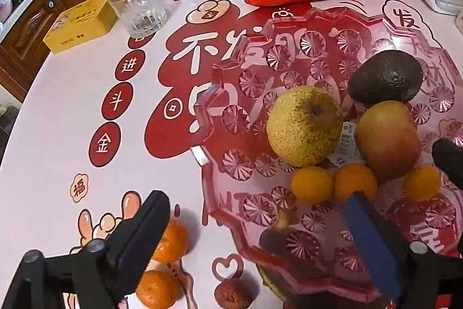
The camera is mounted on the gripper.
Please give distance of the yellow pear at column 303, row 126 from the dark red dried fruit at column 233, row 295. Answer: Approximately 148 mm
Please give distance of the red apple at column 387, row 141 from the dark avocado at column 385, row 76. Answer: Approximately 66 mm
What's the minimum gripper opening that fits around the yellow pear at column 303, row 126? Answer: Approximately 62 mm
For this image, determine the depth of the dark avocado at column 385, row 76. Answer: Approximately 209 mm
